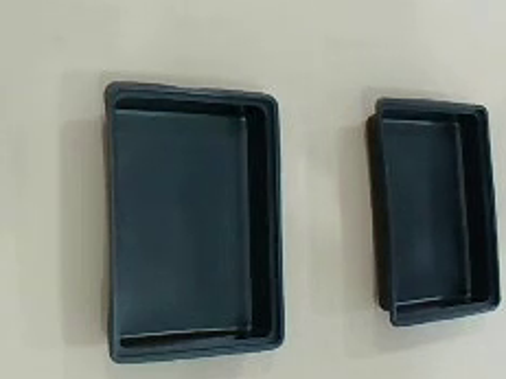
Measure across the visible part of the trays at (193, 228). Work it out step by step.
Physical span ≈ 19.0 cm
Endpoints: (191, 89), (196, 358)
Apparent span = √((196 - 191)² + (358 - 89)²) = 269 px
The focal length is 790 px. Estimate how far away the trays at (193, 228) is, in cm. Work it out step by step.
Depth = focal length × physical span / apparent span = 790 × 19.0 / 269 = 55.8 cm
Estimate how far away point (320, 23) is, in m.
0.636
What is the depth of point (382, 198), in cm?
63.3
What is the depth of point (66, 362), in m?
0.542
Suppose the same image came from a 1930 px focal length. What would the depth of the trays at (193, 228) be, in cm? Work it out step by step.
Depth = focal length × physical span / apparent span = 1930 × 19.0 / 269 = 136.3 cm
